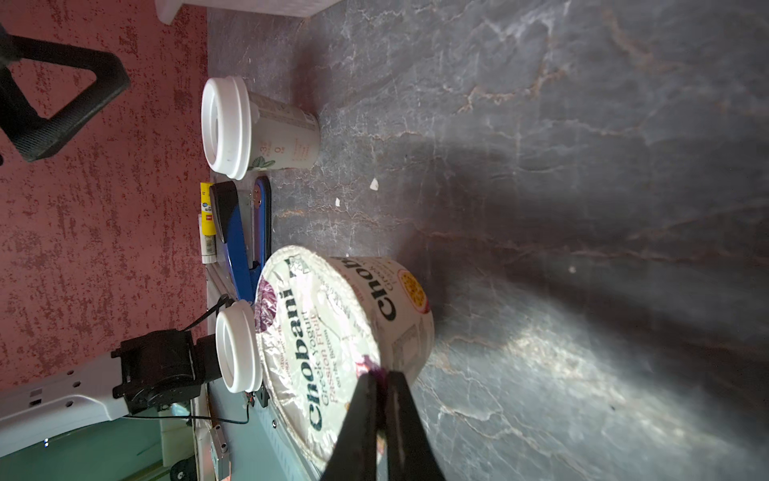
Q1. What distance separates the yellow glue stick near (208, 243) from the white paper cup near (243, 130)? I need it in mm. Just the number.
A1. 452

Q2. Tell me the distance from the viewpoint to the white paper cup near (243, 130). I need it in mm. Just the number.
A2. 188

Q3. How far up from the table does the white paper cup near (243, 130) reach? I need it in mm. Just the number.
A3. 81

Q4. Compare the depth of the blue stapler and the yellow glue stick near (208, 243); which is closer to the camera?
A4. blue stapler

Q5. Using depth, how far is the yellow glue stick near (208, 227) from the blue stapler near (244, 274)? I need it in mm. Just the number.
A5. 269

